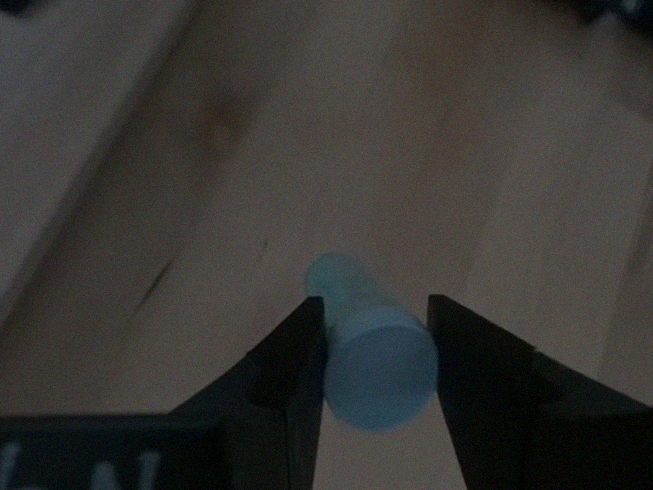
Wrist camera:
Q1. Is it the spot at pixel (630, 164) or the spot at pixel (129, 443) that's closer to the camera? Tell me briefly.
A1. Pretty sure it's the spot at pixel (129, 443).

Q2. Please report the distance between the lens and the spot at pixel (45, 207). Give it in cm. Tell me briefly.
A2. 16.3 cm from the camera.

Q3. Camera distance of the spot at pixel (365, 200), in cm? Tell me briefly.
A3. Around 23.7 cm.

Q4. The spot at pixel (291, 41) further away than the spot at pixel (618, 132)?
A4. no

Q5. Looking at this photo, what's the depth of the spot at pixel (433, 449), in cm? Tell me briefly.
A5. The camera is 22.2 cm from the spot at pixel (433, 449).

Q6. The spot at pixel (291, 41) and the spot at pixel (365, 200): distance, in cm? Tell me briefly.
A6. The distance is about 9.8 cm.

